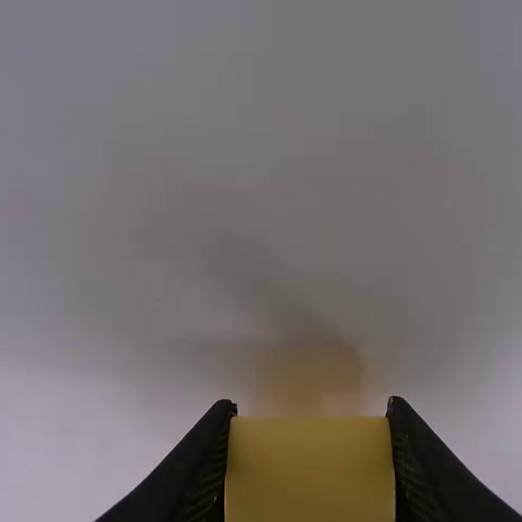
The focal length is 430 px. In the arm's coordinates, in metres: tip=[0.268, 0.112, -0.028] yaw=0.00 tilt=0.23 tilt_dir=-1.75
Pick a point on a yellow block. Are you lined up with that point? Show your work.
Yellow block: pixel (311, 470)
Spot straight below the gripper: (309, 422)
Offset right in the image ≈ 0.001 m
Offset up in the image ≈ 0.005 m (as if seen from straight overhead; perspective puts the point's pixel below the landing spot)
Image right, in the arm's axes = (cos(yaw), sin(yaw)) = (cos(0.00), sin(0.00)) = (1.000, 0.000)
Image up, in the arm's axes = (-sin(yaw), cos(yaw)) = (0.000, 1.000)
Move = offset right × image right + offset up × image up = 0.001 × (1.000, 0.000) + 0.005 × (0.000, 1.000) = (0.001, 0.005) m
Target = tip + move = (0.268, 0.112) + (0.001, 0.005) = (0.269, 0.117) m
Length of the move = √(0.001² + 0.005²) = 0.005 m
Lined up (within 0.02 m)? 0.005 < 0.02, so yes
